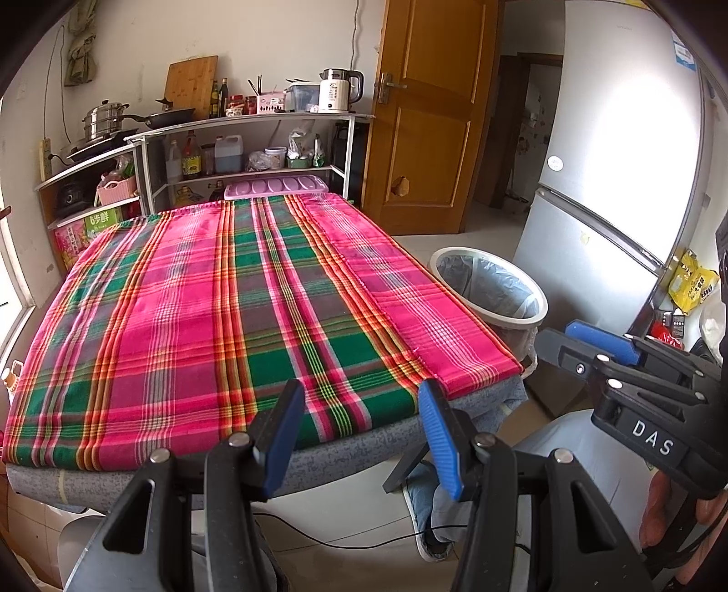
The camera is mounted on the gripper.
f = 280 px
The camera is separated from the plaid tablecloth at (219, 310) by 27.0 cm.
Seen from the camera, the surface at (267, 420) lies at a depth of 8.5 cm.
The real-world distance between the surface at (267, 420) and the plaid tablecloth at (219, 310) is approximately 22.3 cm.
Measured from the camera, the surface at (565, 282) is 65.5 cm away.
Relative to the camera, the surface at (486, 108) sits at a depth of 129.2 cm.
